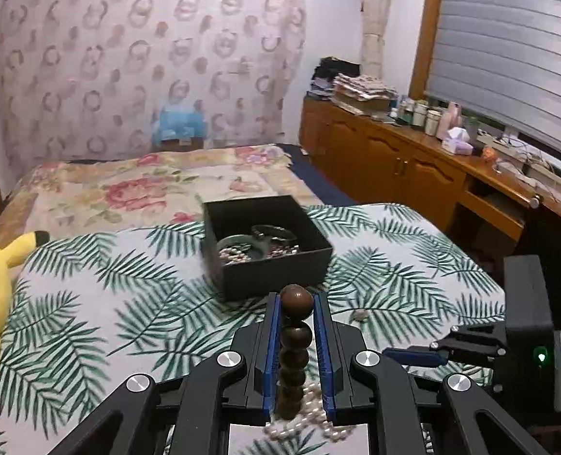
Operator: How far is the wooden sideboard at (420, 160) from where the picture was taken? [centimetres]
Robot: ~139.8 centimetres.
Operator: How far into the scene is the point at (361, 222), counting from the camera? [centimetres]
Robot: ~49.8 centimetres.
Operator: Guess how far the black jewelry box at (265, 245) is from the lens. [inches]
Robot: ~15.2 inches.
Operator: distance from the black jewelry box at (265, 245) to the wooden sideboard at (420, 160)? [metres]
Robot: ~1.309 metres.
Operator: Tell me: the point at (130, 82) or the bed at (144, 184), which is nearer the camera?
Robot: The bed at (144, 184).
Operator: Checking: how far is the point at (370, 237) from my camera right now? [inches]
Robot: ~18.2 inches.
